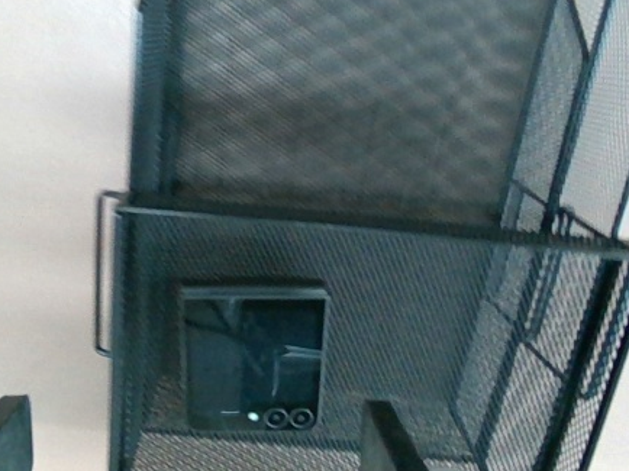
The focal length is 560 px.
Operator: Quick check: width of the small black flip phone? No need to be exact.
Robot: About 67 millimeters across.
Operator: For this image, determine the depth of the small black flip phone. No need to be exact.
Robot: Somewhere near 281 millimeters.
